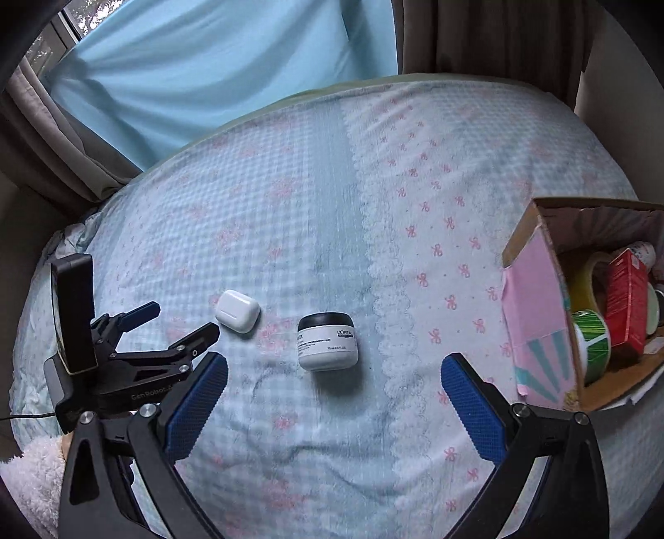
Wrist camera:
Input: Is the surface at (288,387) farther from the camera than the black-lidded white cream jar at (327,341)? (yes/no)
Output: Yes.
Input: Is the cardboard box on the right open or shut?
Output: The cardboard box is open.
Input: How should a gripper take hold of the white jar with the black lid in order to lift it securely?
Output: Firmly around its sides
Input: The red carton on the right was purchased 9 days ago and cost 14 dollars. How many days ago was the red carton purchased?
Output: The red carton was purchased 9 days ago.
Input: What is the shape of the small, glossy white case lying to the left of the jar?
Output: A rectangle with rounded corners
